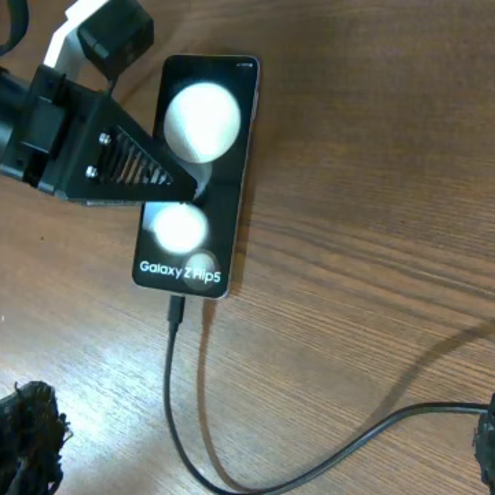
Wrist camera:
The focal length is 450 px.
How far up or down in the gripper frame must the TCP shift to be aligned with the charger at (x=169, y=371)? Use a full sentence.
The up/down offset of the charger at (x=169, y=371) from the tool axis, in the gripper frame, is 14.8 centimeters down.
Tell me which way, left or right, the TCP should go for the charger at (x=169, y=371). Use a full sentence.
To center on the charger at (x=169, y=371), the arm must translate left.
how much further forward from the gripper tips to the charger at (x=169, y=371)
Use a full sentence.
The fingertips would draw even with the charger at (x=169, y=371) after a forward move of 18.6 centimeters.
